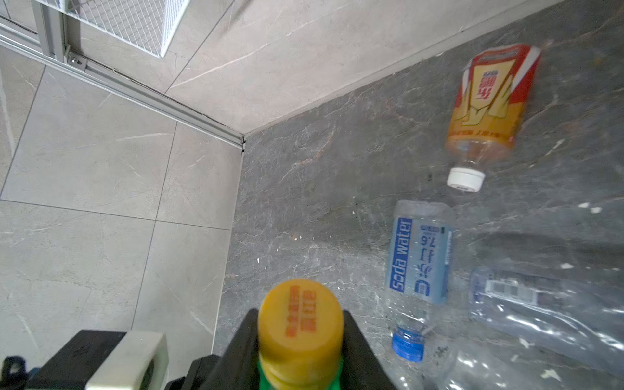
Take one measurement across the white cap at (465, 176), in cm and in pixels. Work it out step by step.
Actual size ≈ 2.3 cm
Edges: (462, 190), (468, 168)
Size in pixels = √((468 - 462)² + (190 - 168)²) = 23 px
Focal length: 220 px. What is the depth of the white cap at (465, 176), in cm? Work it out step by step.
Depth = focal length · actual size / size in pixels = 220 · 2.3 / 23 = 22.0 cm
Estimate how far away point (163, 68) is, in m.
0.48
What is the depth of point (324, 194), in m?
0.41
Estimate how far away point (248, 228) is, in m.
0.57
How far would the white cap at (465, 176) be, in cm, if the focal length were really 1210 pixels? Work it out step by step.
Depth = focal length · actual size / size in pixels = 1210 · 2.3 / 23 = 121.0 cm
